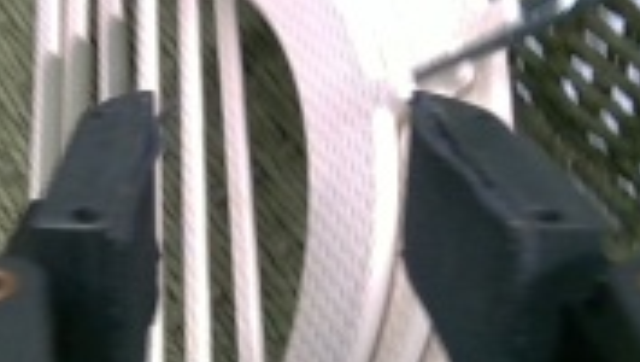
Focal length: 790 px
### Relative to the camera, is point x=5, y=52 farther off than point x=518, y=276? True or false?
true

### What distance separates point x=52, y=92 from the camera?
9.5 inches

### How far do you reckon point x=283, y=153 is from point x=175, y=161?
1.3 inches

### Could you estimate how far point x=175, y=161 is from the camera?
9.3 inches

### Tell me how far it is between point x=211, y=27 and point x=5, y=52.
2.8 inches

### How much distance separates the camera from point x=211, y=27?
10.0 inches

### How far back from the lens is point x=182, y=182?
9.1 inches

### What depth does the camera see point x=283, y=153 at?
9.2 inches

